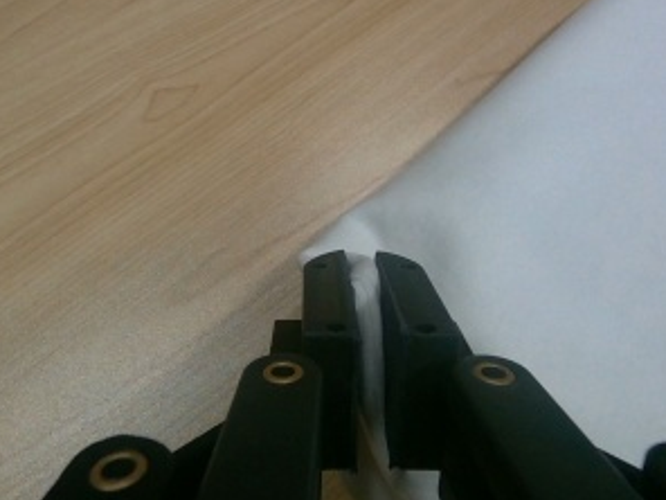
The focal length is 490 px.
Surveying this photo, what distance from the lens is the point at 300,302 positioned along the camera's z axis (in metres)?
0.125

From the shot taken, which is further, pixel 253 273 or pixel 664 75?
pixel 664 75

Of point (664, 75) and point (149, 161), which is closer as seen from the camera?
point (149, 161)

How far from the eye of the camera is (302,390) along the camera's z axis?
0.218 feet

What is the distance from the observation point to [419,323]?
0.258 feet

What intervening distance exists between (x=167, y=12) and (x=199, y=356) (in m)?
0.129

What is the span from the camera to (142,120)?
15.1cm

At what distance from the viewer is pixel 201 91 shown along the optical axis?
0.520 ft

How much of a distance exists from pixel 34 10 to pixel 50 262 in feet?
0.345

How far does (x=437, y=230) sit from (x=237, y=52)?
96mm

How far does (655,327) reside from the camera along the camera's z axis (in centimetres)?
11.2

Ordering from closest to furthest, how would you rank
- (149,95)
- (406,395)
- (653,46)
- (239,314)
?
(406,395)
(239,314)
(149,95)
(653,46)

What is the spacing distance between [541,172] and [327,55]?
0.081 metres

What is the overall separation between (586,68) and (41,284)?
0.187 metres

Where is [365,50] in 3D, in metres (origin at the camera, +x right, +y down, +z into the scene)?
(0.011, -0.070, 0.172)

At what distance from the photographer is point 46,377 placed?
114 mm

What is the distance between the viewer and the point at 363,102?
161 mm

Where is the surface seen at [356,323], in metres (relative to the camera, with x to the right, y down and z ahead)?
(0.004, 0.012, 0.082)

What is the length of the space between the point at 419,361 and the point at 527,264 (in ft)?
0.193

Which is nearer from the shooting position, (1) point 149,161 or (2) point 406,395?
(2) point 406,395

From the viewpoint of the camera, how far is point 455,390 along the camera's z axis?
0.068 meters

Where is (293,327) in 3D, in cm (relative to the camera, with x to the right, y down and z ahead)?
(-0.7, 1.4, 9.0)

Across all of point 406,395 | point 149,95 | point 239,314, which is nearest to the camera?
point 406,395
